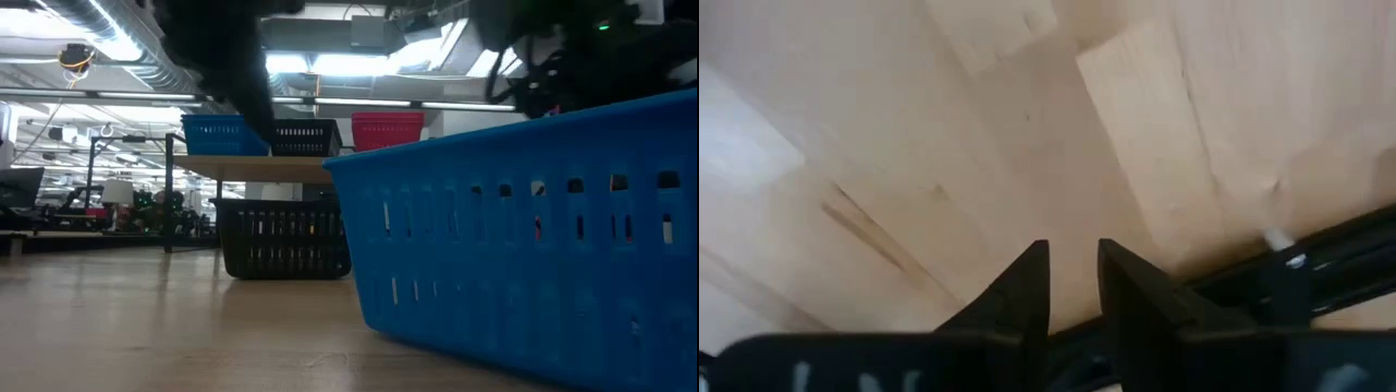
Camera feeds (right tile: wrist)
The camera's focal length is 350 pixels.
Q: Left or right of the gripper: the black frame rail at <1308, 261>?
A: Right
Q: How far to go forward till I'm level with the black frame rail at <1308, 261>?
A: 12.5 cm
